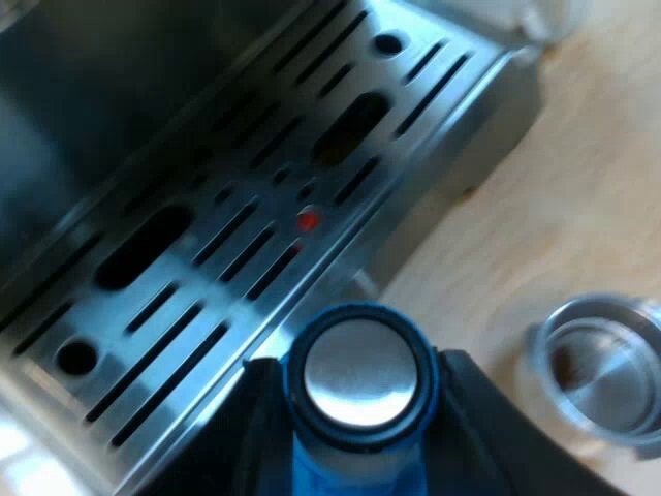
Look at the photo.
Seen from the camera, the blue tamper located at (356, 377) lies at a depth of 10.1 centimeters.
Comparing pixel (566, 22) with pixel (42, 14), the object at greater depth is pixel (566, 22).
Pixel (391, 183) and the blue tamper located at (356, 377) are 20.1 centimeters apart.
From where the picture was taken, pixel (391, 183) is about 29.3 centimeters away.
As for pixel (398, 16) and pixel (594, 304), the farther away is pixel (398, 16).
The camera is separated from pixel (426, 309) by 32.2 centimeters.
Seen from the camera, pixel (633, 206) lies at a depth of 34.1 centimeters.
